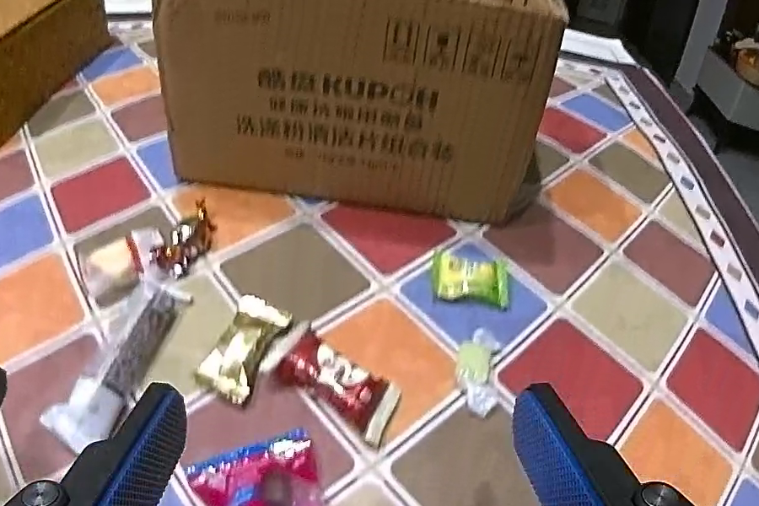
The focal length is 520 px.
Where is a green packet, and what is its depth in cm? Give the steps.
Pixel: (469, 277)
Endpoints: (431, 273), (509, 285)
Size in pixels = √((509 − 431)² + (285 − 273)²) = 79 px
Real size ≈ 4.7 cm
Depth = focal length × real size ÷ size in pixels = 520 × 4.7 ÷ 79 = 30.9 cm
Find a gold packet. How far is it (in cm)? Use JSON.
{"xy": [245, 348], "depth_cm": 24.8}
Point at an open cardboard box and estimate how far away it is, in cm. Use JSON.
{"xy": [355, 69], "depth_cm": 27.1}
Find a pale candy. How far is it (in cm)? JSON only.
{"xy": [478, 368], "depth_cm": 24.6}
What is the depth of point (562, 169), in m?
0.396
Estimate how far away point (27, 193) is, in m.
0.340
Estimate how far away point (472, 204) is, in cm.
32.6
